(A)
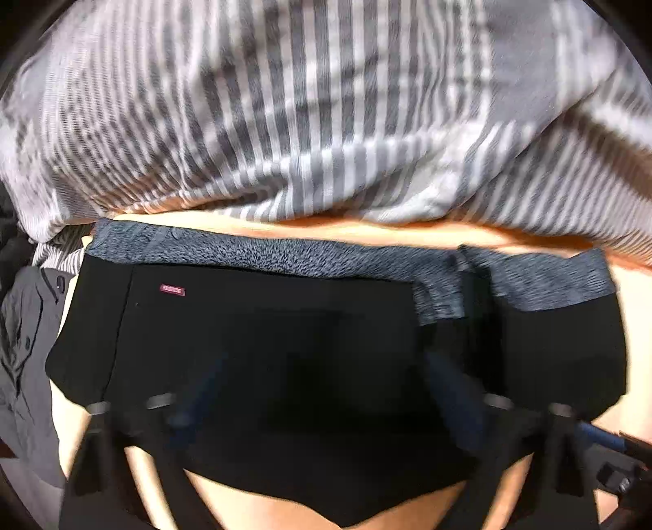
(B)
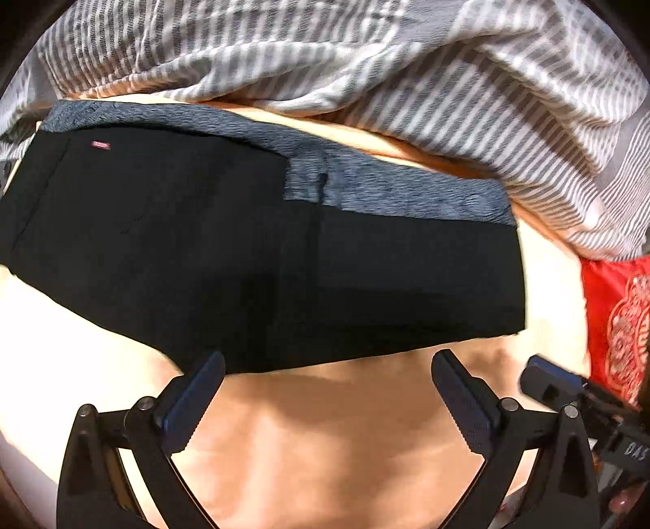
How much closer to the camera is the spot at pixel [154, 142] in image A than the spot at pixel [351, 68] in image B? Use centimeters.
2.4cm
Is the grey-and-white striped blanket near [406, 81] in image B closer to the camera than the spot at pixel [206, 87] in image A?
no
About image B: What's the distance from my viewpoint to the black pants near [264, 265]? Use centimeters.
18.2cm
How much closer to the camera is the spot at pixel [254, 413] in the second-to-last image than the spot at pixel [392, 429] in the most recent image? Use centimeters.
3.2cm
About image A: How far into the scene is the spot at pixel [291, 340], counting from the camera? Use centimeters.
17.4cm
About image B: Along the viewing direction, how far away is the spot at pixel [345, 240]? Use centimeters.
20.9cm
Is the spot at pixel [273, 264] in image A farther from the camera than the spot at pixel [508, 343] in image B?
no
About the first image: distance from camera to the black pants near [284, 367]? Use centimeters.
16.7cm
